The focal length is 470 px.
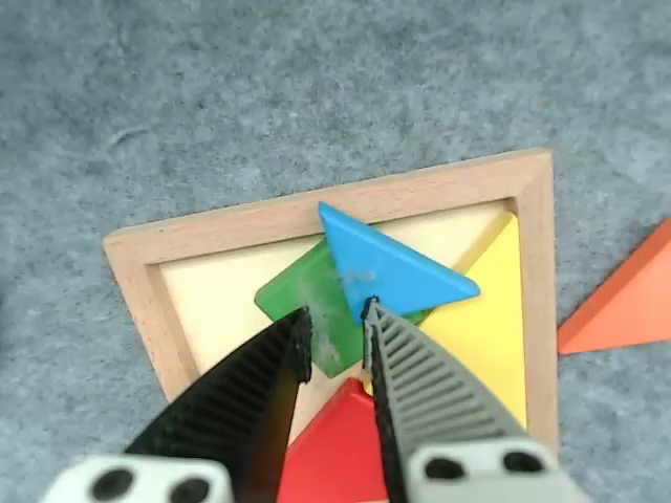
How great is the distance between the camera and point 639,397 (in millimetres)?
158

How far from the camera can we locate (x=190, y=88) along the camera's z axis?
0.12 meters

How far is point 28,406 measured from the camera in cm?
16.3

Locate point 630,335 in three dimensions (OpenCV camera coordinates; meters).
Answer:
(0.086, 0.024, 0.138)

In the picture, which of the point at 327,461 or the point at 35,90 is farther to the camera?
the point at 327,461

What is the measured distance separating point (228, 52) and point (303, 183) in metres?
0.04

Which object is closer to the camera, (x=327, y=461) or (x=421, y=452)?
(x=421, y=452)

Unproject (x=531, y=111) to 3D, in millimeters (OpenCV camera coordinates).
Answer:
(51, -36, 123)

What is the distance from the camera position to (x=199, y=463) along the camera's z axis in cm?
7.4

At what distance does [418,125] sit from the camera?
125 mm

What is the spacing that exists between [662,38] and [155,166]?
0.13 m

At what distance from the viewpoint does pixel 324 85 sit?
12.1 centimetres

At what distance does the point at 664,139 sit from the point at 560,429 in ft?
0.32

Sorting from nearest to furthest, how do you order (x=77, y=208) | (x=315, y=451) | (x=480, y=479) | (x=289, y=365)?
(x=480, y=479)
(x=289, y=365)
(x=77, y=208)
(x=315, y=451)

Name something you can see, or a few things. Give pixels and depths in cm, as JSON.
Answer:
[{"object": "blue triangle", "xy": [382, 268], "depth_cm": 12.0}, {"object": "wooden tray", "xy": [315, 216], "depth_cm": 12.6}]

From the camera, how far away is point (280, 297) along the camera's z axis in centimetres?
13.4

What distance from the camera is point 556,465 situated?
7.2cm
